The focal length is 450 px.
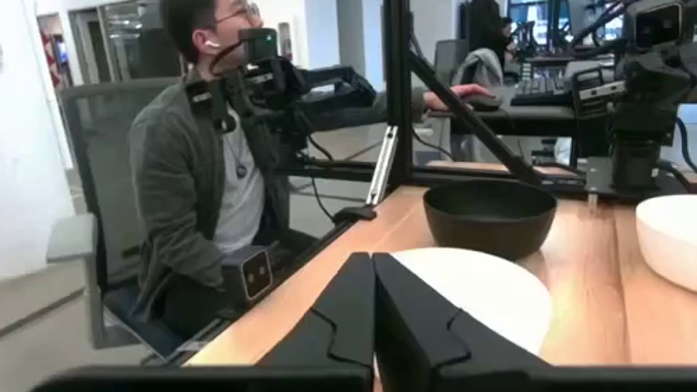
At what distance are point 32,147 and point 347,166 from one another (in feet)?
6.968

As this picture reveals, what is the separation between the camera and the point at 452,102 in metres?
0.761

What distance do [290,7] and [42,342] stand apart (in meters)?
4.042

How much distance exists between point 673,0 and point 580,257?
11.85 inches

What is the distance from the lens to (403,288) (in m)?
0.086

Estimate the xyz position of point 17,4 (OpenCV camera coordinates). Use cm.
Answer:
(-165.9, -95.8, 218.4)

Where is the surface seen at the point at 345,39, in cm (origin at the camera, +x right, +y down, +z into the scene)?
(-4.0, -175.0, 504.9)

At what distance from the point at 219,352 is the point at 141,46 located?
15.690 feet

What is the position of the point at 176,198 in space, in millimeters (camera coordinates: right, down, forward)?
(-284, 5, 735)

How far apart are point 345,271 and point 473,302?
31.4cm

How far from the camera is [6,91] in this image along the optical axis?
84.33 inches

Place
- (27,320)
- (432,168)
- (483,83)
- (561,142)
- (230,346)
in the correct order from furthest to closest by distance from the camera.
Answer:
(483,83)
(27,320)
(561,142)
(432,168)
(230,346)

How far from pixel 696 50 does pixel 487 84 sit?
1798 mm

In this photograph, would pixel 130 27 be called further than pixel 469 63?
Yes

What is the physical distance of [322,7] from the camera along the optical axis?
16.000 ft

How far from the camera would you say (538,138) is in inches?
46.41

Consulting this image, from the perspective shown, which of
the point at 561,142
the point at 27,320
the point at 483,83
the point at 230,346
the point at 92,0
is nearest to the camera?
the point at 230,346

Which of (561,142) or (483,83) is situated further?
(483,83)

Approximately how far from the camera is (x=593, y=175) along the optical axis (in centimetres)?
74.2

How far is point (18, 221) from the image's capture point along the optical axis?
2.241 metres

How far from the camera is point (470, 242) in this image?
534 millimetres

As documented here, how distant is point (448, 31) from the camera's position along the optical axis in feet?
16.881

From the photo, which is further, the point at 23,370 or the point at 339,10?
the point at 339,10
